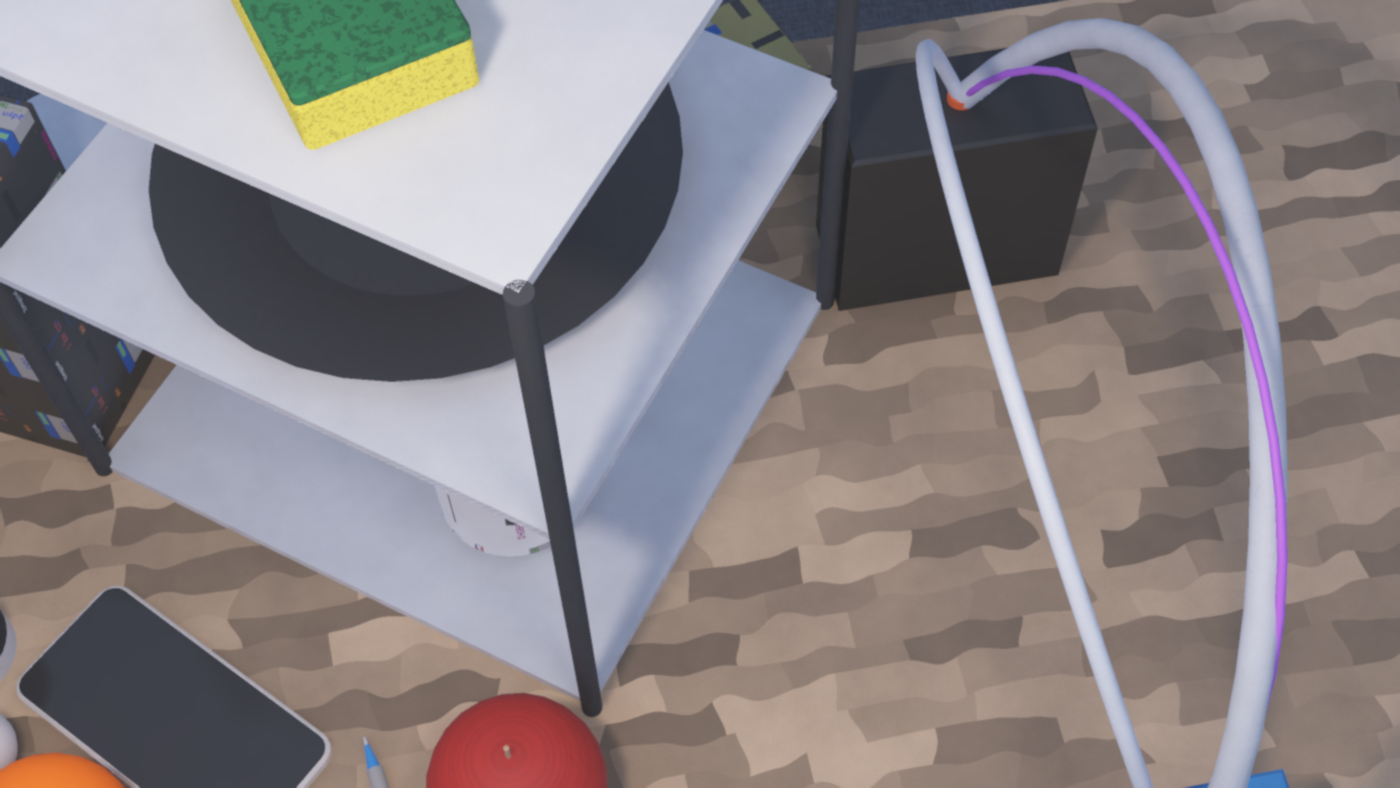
- distance camera to the spot at [79, 269]: 84 centimeters.
- camera depth of the phone seen at [166, 705]: 93 centimeters.
- the spot at [935, 608] vs the spot at [786, 18] closest: The spot at [935, 608].
- distance camera to the spot at [191, 612]: 96 centimeters.
- camera range to the spot at [643, 551]: 97 centimeters.
- deeper of the spot at [598, 220] and the spot at [684, 363]: The spot at [684, 363].
